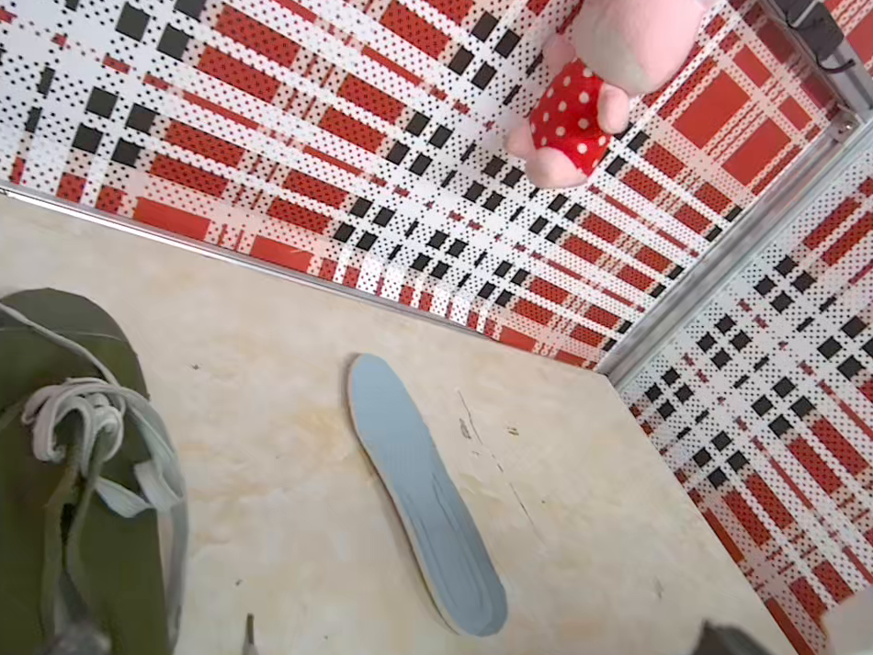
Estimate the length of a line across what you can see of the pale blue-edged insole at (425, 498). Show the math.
Physical size ≈ 23.2 cm
Opposite edges: (360, 355), (487, 635)
Size in pixels = √((487 - 360)² + (635 - 355)²) = 307 px
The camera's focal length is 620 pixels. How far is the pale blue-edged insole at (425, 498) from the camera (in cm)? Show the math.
Distance from the camera = focal length × physical size / size in pixels = 620 × 23.2 / 307 = 46.9 cm
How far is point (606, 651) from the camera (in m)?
0.480
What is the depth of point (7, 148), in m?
0.479
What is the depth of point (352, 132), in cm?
57.9
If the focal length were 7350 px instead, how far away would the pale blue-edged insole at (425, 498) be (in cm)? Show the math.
Distance from the camera = focal length × physical size / size in pixels = 7350 × 23.2 / 307 = 555.4 cm
